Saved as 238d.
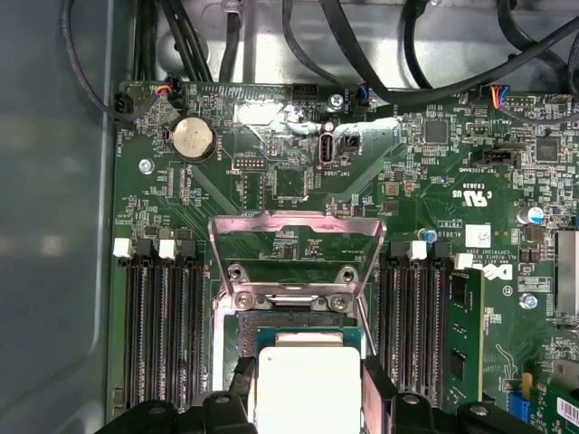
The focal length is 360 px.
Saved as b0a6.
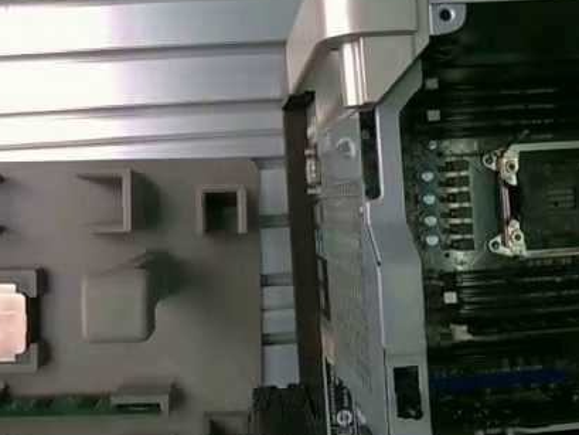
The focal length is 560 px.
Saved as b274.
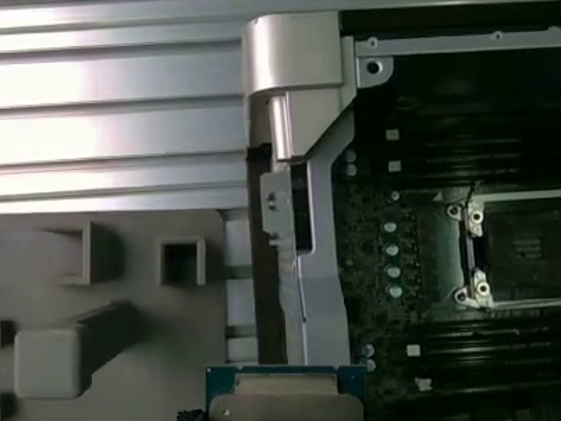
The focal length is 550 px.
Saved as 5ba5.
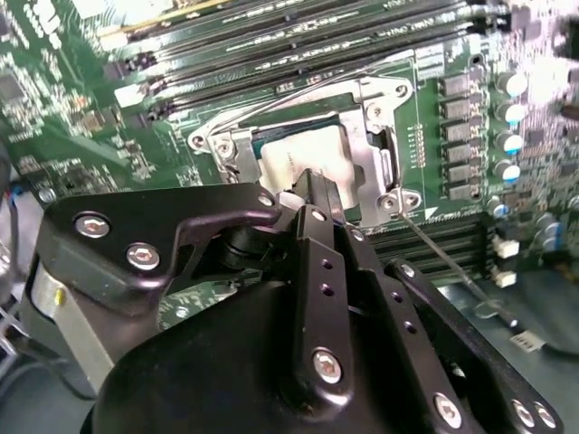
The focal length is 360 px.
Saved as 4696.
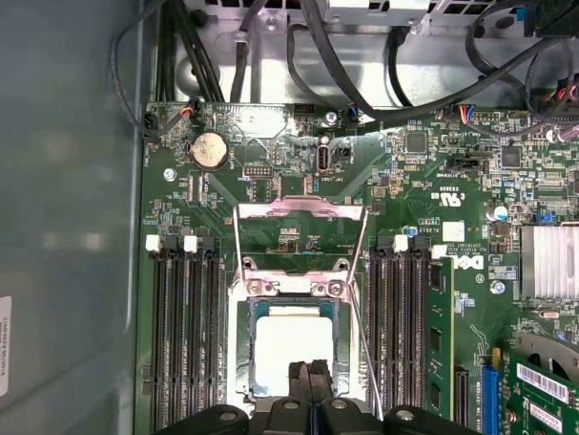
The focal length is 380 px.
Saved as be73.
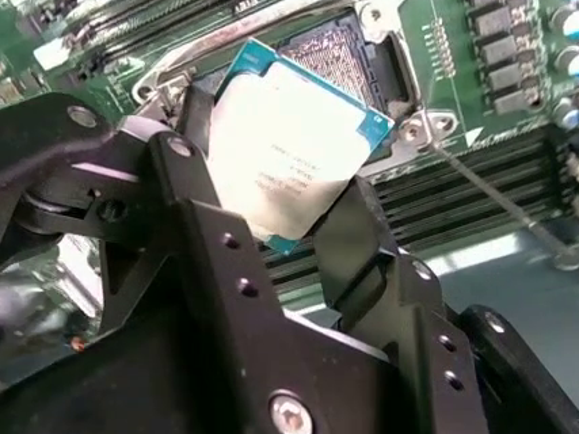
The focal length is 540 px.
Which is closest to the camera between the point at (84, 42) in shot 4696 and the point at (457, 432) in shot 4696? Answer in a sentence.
Of the point at (84, 42) in shot 4696 and the point at (457, 432) in shot 4696, the lower depth value goes to the point at (457, 432) in shot 4696.
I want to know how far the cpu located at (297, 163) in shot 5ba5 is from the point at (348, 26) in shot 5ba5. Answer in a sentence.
Measured in 3D, the distance from the cpu located at (297, 163) in shot 5ba5 to the point at (348, 26) in shot 5ba5 is 6.0cm.
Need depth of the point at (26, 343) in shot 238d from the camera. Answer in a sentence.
The distance from the camera to the point at (26, 343) in shot 238d is 12.5cm.
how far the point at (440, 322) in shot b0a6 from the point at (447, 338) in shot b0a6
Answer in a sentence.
Measured in 3D, the distance from the point at (440, 322) in shot b0a6 to the point at (447, 338) in shot b0a6 is 1.2cm.
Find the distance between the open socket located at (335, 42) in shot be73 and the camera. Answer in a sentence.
Along the camera's viewing axis, the open socket located at (335, 42) in shot be73 is 17.9cm out.
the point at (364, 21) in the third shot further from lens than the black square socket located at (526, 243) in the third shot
no
